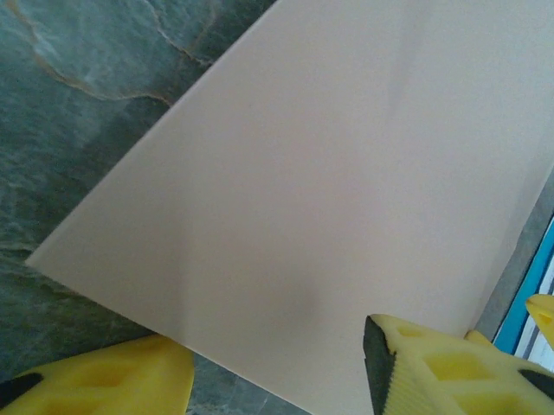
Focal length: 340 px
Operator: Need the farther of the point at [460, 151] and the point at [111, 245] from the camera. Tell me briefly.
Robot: The point at [460, 151] is more distant.
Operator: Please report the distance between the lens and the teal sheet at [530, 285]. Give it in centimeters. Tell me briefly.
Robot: 30.0 centimeters or so.
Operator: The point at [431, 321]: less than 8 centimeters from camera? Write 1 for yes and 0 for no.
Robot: 0
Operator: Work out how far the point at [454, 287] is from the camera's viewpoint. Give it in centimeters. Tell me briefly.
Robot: I'd say 19.9 centimeters.
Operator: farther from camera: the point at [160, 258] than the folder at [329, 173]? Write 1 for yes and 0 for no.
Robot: 0
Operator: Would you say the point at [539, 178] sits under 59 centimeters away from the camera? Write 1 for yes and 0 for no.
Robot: 1
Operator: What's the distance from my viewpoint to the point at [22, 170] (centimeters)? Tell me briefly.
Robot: Around 6.3 centimeters.
